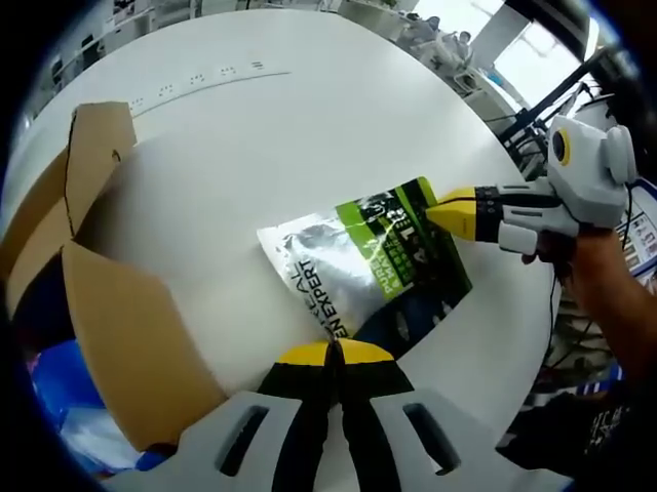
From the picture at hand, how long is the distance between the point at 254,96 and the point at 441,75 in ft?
11.635

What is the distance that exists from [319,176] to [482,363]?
23.5 centimetres

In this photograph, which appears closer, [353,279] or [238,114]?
[353,279]

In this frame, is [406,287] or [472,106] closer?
[406,287]

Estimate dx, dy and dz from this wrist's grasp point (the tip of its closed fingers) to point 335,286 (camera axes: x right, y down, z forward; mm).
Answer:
(2, -24, 11)

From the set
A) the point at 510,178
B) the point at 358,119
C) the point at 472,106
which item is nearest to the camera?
the point at 358,119

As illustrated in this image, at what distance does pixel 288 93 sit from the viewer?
19.3cm

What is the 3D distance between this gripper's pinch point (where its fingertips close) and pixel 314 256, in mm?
46

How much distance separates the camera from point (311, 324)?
0.417ft

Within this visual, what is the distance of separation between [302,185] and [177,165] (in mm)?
107

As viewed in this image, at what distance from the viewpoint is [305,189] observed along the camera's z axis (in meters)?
0.157

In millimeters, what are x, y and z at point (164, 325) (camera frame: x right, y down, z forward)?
(-105, 50, 94)

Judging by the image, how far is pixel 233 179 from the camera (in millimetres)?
142

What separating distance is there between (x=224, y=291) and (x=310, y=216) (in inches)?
3.00

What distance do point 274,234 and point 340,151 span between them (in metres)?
0.100

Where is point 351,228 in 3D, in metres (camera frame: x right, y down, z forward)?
(0.011, -0.011, 0.154)

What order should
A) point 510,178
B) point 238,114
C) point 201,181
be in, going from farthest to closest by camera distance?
point 510,178 → point 238,114 → point 201,181

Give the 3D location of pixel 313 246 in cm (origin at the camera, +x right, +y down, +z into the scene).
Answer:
(-1.5, 0.2, 14.0)

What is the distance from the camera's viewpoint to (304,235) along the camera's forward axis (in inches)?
5.56

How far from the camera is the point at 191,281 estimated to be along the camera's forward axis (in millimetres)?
112

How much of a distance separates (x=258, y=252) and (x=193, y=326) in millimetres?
64

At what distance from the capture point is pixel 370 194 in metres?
0.174

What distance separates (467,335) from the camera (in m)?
0.159

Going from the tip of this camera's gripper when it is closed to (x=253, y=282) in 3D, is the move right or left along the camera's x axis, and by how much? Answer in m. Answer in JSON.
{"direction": "left", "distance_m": 0.048}

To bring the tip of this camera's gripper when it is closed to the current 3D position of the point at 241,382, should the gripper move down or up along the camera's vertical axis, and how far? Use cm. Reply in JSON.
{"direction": "down", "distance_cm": 3.3}

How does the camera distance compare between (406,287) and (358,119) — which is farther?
(358,119)

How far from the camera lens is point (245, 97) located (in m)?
0.174
